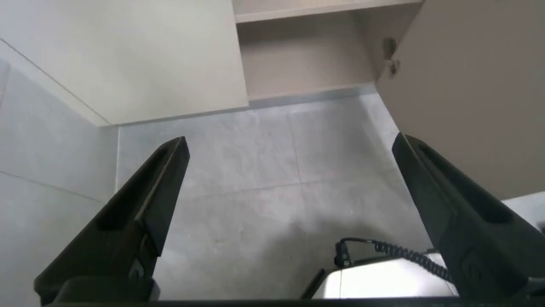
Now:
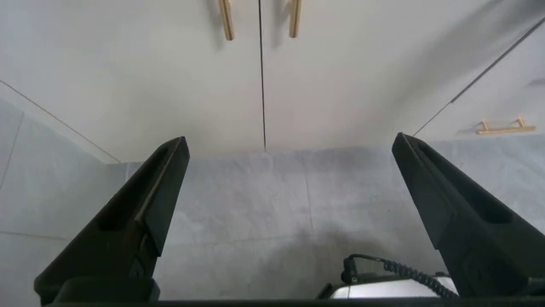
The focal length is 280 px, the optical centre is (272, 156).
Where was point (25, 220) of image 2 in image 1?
[22, 167]
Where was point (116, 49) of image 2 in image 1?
out of view
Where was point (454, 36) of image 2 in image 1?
out of view
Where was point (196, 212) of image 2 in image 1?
[188, 170]
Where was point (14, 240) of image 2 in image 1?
[14, 184]
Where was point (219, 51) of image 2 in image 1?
out of view
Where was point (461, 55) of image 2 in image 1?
out of view
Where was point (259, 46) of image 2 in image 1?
out of view
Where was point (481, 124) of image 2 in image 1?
hidden
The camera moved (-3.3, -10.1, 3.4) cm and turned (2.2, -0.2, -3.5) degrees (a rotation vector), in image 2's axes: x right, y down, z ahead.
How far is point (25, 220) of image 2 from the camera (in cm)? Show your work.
Same point in image 1: (22, 167)
Lens distortion: small
With the camera's turn undone = (22, 167) rotated by (-2.2, 0.2, 3.5) degrees = (23, 162)
Parallax in y = 162 − 220 = -58 px
Pixels from centre = 162 − 156 = 6 px
Depth = (focal length × move down − pixels from centre × move ahead) ÷ parallax = (280 × (-10.1) − 6 × 3.4) ÷ (-58) = (-2828 − 20.4) ÷ (-58) = -2848.4 ÷ (-58) = 49.1 cm
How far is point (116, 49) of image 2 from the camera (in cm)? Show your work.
Same point in image 1: out of view, so can't triangulate
Depth by eye ≈ 34.4 cm
